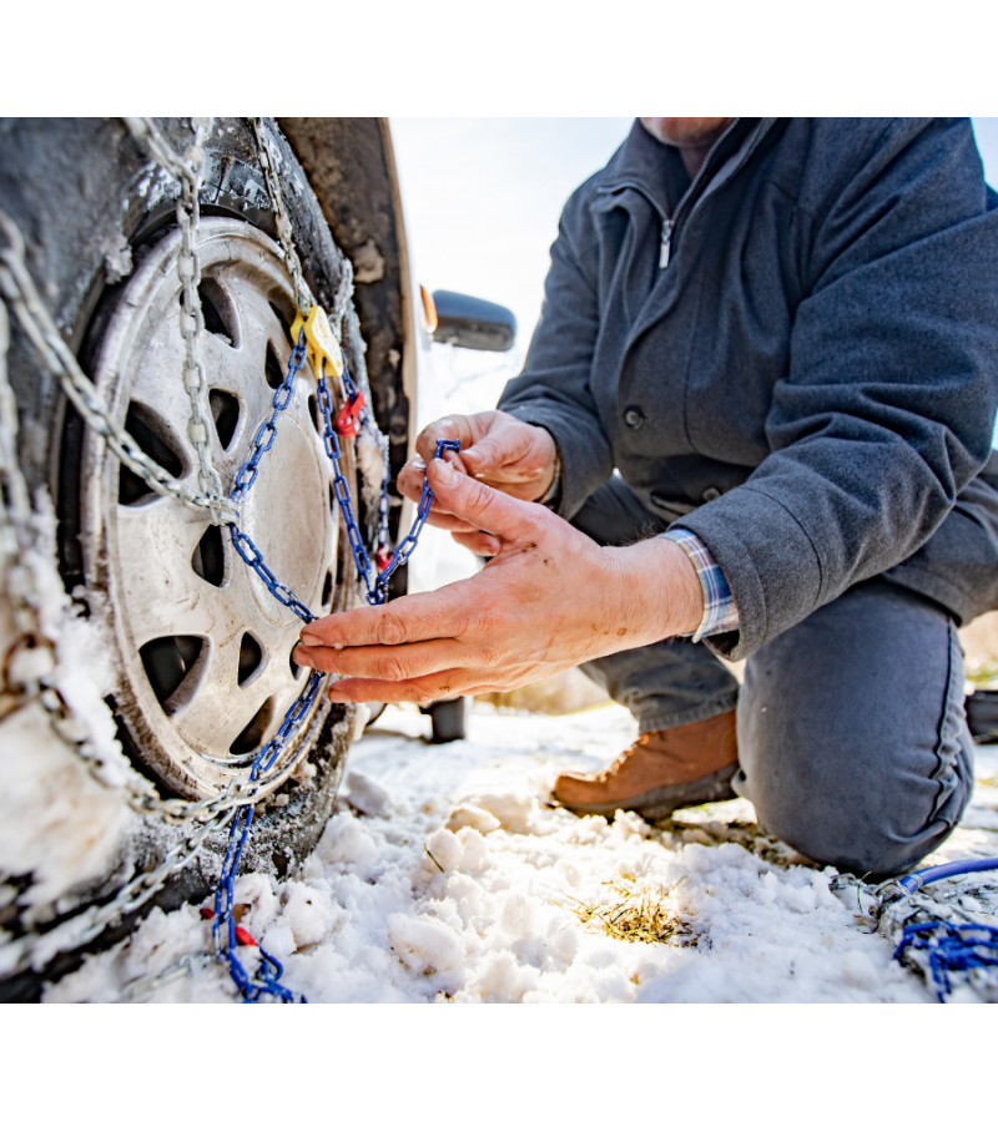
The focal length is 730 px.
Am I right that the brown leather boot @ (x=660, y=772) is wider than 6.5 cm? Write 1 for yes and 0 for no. 1
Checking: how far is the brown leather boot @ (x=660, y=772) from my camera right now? The camera is 82.9 cm from the brown leather boot @ (x=660, y=772).
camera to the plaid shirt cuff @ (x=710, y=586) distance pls 57.2 cm or so.
